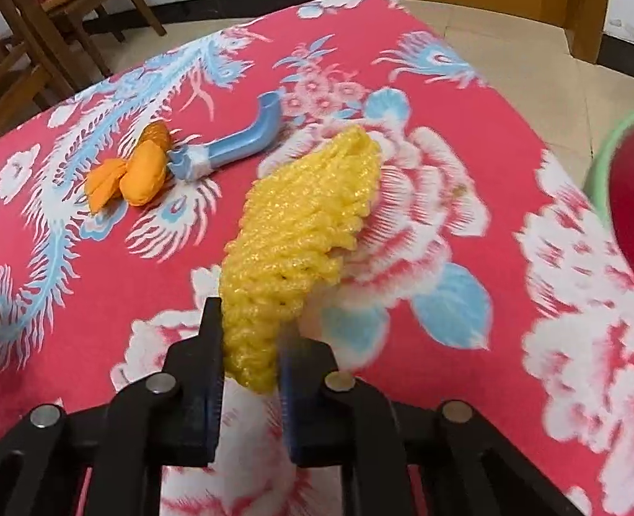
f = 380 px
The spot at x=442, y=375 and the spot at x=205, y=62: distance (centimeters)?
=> 29.2 centimeters.
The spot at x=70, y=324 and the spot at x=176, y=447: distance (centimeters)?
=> 15.6 centimeters.
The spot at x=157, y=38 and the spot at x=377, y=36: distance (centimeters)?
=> 173.6 centimeters.
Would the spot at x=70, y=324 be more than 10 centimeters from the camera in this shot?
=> Yep.
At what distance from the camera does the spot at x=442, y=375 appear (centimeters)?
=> 14.1 centimeters.
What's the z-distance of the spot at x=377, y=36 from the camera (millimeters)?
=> 257 millimeters.
